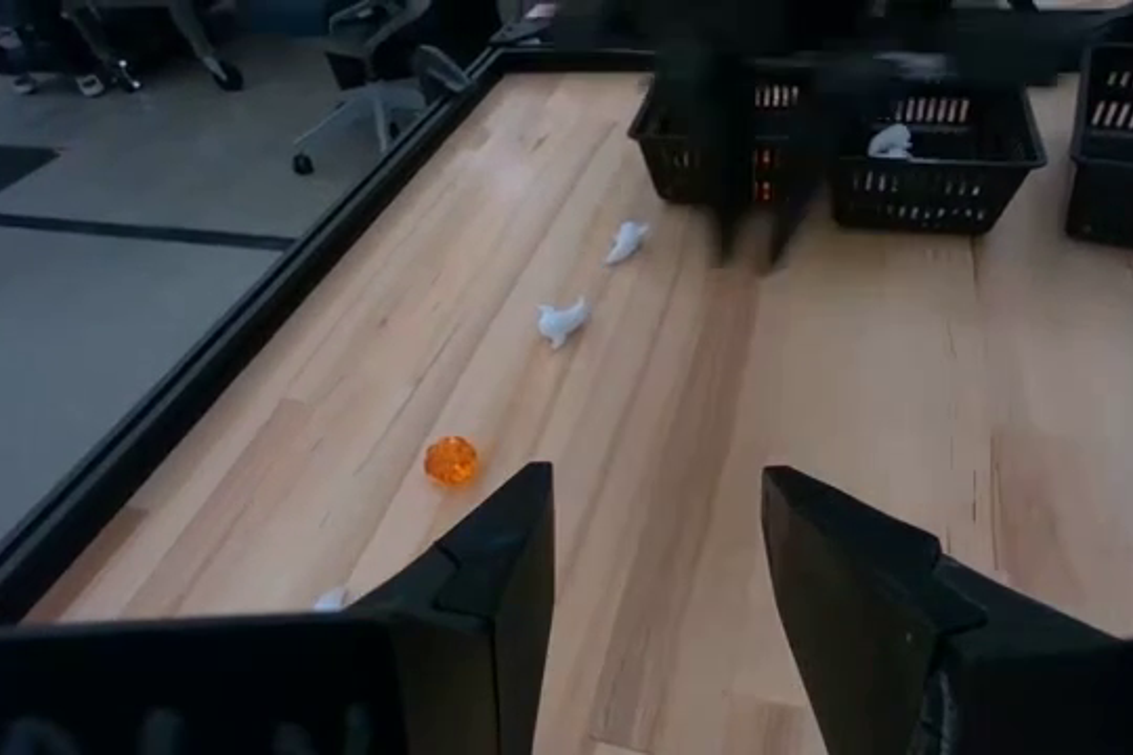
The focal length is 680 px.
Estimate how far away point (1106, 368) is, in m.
0.312
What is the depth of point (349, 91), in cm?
275.8
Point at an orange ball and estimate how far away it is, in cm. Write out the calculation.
Location: (450, 458)
Edge pixels: (424, 461), (477, 461)
Size in pixels = 477 - 424 = 53 px
Real size: about 2.4 cm
Distance = focal length * real size / size in pixels = 680 * 2.4 / 53 = 30.8 cm
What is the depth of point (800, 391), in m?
0.324
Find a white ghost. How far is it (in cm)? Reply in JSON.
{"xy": [559, 321], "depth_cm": 36.4}
